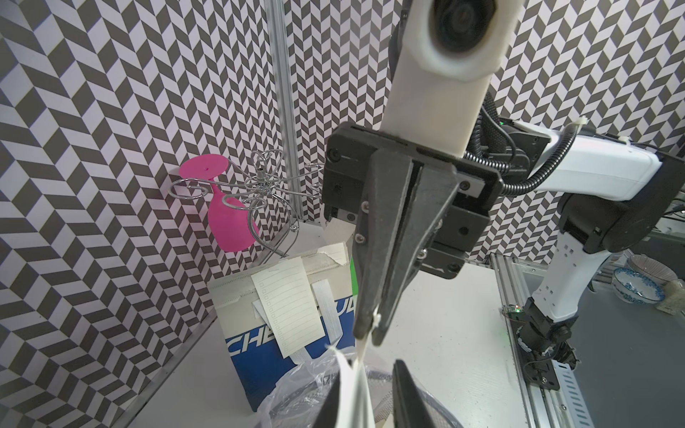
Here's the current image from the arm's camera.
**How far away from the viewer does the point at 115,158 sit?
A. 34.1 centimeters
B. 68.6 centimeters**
A

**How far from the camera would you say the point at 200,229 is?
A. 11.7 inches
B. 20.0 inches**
B

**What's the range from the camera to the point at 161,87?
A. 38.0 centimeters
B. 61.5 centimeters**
A

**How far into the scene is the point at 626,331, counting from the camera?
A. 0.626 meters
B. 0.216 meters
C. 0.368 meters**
A

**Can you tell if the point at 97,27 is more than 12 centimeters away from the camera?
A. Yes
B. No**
A

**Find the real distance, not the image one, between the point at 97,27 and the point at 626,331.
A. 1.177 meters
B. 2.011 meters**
A

